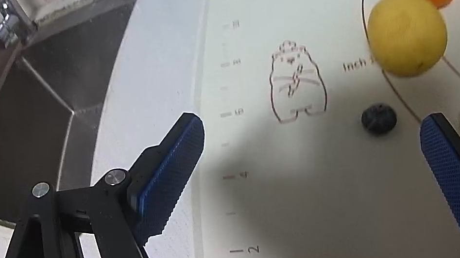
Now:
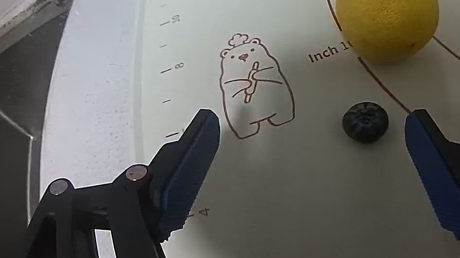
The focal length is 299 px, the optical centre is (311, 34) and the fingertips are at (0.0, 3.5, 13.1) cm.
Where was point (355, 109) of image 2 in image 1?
[372, 108]
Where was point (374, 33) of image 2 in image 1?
[393, 53]
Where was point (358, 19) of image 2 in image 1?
[382, 41]
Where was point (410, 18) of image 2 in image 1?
[421, 45]
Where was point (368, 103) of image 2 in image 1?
[383, 104]
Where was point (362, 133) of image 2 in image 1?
[375, 126]
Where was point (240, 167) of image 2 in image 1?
[278, 146]
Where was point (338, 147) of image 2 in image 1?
[356, 136]
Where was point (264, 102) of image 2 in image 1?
[303, 96]
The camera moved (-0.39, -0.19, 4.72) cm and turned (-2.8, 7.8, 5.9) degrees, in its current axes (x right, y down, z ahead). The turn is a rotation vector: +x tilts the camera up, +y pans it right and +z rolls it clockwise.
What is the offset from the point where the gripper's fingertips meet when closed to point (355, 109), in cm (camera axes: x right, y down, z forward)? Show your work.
Same point in image 1: (372, 108)
Lens distortion: small
With the camera's turn undone = (372, 108) rotated by (2.8, -7.8, -5.9) degrees = (336, 87)
Parallax in y = 87 − 109 = -22 px
Pixels from centre = 87 − 34 = 53 px
Depth = (focal length × move down − pixels from centre × move ahead) ÷ parallax = (299 × (-0.19) − 53 × 4.72) ÷ (-22) = (-56.81 − 250.16) ÷ (-22) = -306.97 ÷ (-22) = 14.0 cm
Right of the camera = (x − centre x) × depth ÷ focal length = (355 − 311) × 14.0 ÷ 299 = 2.1 cm
Down from the camera = (y − centre y) × depth ÷ focal length = (109 − 34) × 14.0 ÷ 299 = 3.5 cm
Offset = (right, down, depth) − fingertips = (2.1, 3.5, 14.0) − (0.0, 3.5, 13.1) = (2.1, 0.0, 0.9) cm
Would the fingertips close on that exact spot? maybe
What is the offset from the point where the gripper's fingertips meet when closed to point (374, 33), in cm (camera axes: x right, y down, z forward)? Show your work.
Same point in image 1: (393, 53)
Lens distortion: too large to triangulate
Estimated depth ≈ 13.9 cm
Right of the camera = (x − centre x) × depth ÷ focal length = (374 − 311) × 13.9 ÷ 299 = 2.9 cm
Down from the camera = (y − centre y) × depth ÷ focal length = (33 − 34) × 13.9 ÷ 299 = 0.0 cm
Offset = (right, down, depth) − fingertips = (2.9, 0.0, 13.9) − (0.0, 3.5, 13.1) = (2.9, -3.5, 0.8) cm
Would the fingertips close on that exact spot? no
